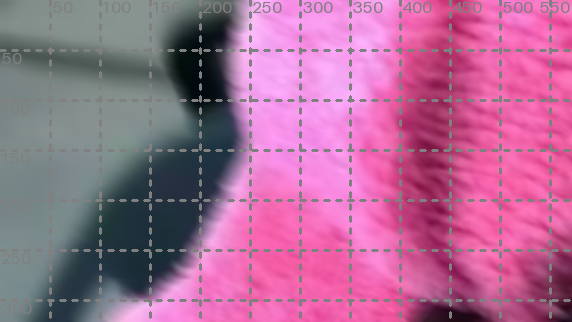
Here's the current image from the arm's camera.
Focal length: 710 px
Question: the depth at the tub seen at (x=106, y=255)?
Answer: 25.8 cm.

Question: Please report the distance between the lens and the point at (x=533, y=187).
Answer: 8.1 cm.

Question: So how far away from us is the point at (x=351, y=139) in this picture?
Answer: 8.9 cm.

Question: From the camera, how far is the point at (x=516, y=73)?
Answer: 8.3 cm.

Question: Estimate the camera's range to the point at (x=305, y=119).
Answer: 9.7 cm.

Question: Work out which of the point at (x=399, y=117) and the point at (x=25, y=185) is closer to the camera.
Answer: The point at (x=399, y=117).

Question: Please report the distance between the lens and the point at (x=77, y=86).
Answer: 187.9 cm.

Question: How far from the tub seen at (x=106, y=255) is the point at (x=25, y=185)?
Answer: 152.4 cm.

